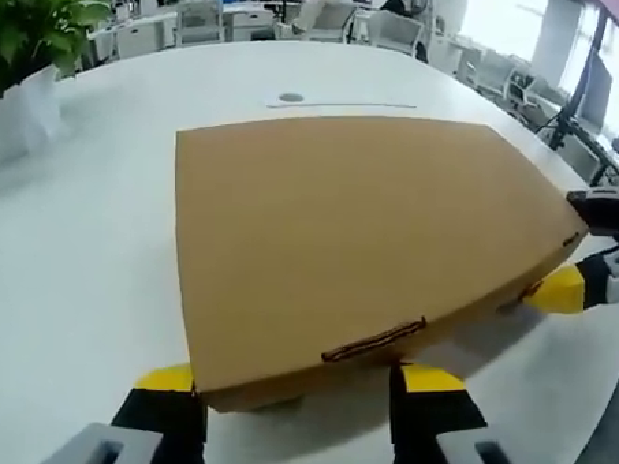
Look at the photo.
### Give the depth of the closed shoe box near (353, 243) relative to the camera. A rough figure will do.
From where the picture was taken, the closed shoe box near (353, 243) is about 12 centimetres away.

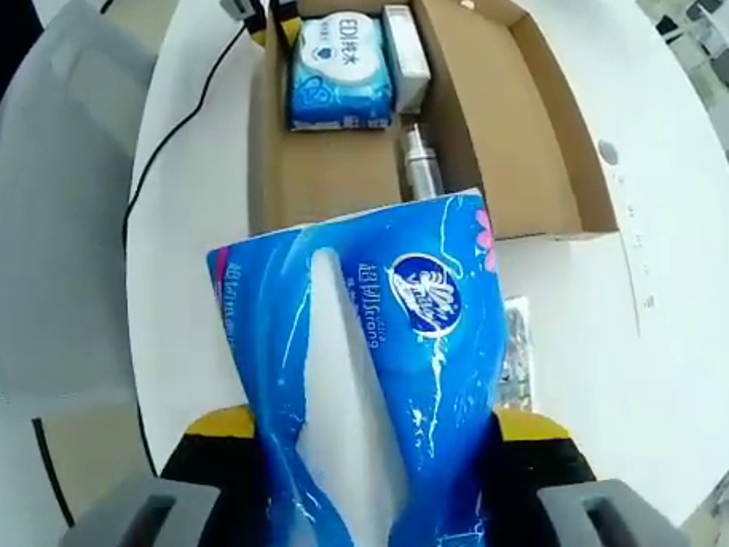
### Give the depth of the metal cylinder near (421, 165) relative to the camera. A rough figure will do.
From where the picture was taken, the metal cylinder near (421, 165) is about 28 centimetres away.

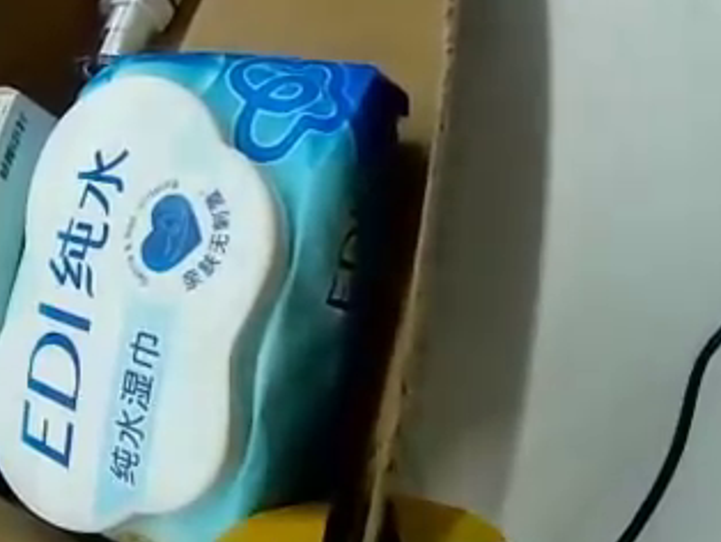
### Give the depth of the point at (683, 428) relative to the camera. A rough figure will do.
From where the picture was taken, the point at (683, 428) is about 12 centimetres away.

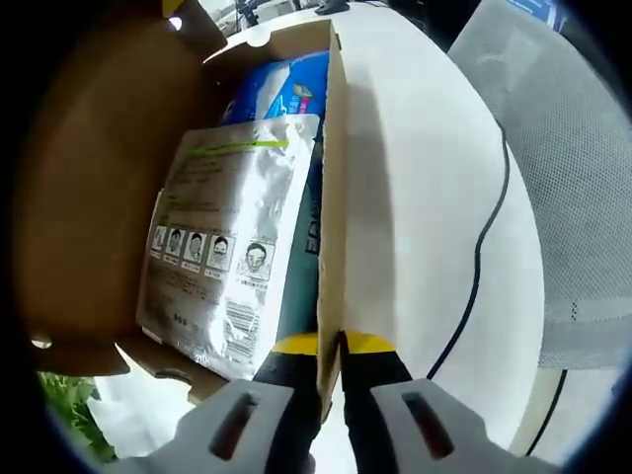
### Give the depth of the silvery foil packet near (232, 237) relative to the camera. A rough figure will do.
From where the picture was taken, the silvery foil packet near (232, 237) is about 10 centimetres away.

